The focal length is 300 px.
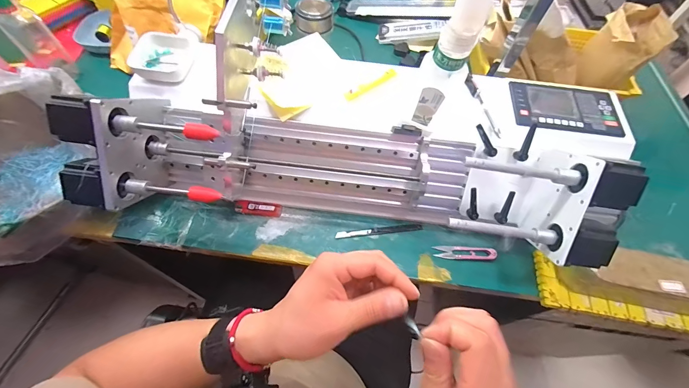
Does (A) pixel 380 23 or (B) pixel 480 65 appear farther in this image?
(A) pixel 380 23

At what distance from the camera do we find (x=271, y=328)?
27.2cm

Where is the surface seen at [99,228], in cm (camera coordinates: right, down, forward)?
(-40.1, 5.6, 49.6)

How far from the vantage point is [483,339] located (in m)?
0.22

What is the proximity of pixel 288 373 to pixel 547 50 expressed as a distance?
70.6 centimetres

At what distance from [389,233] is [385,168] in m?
0.12

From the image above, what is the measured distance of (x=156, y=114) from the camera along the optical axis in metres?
0.45

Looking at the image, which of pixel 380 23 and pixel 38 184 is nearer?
pixel 38 184

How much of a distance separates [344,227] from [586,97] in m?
0.46

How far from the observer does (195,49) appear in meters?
0.50

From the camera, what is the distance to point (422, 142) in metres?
0.45

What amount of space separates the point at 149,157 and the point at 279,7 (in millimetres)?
291

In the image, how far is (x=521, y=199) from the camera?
18.64 inches

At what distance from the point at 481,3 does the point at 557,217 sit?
28.1cm

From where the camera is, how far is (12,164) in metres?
0.49

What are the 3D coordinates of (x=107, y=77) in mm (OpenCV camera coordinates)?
(-540, -265, 692)

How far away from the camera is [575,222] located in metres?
0.37

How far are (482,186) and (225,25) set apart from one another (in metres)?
0.42

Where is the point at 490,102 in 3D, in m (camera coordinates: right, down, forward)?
(0.231, -0.146, 0.482)

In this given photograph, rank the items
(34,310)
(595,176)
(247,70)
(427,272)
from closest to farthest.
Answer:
(595,176)
(247,70)
(427,272)
(34,310)

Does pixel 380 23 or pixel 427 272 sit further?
pixel 380 23

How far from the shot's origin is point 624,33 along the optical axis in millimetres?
552

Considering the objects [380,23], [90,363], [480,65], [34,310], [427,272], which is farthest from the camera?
[34,310]
